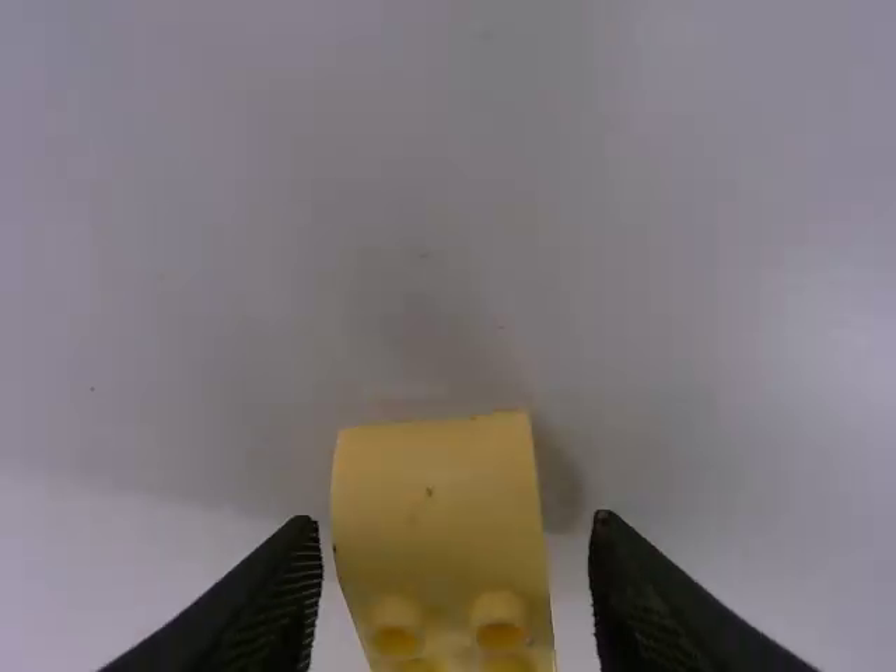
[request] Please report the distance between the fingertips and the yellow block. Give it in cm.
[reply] roughly 1.7 centimeters
